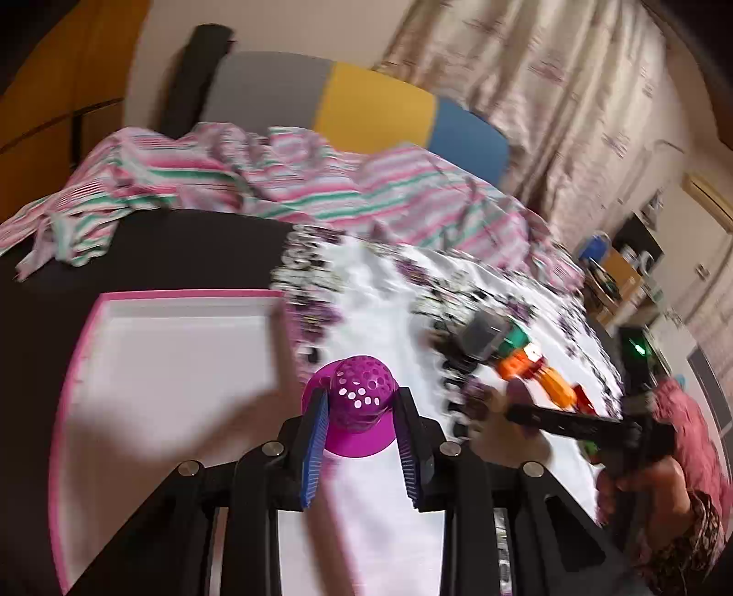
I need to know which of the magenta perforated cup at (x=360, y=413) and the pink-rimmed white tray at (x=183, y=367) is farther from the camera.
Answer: pink-rimmed white tray
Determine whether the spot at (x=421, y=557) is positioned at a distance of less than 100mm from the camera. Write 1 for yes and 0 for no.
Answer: 0
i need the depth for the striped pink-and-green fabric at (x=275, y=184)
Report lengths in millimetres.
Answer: 524
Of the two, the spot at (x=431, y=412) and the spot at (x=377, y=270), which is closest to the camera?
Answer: spot at (x=431, y=412)
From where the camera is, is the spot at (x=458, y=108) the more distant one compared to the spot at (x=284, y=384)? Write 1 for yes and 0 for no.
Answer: 1
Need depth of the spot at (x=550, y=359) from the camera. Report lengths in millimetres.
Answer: 396
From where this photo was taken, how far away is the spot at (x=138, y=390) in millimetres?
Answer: 164
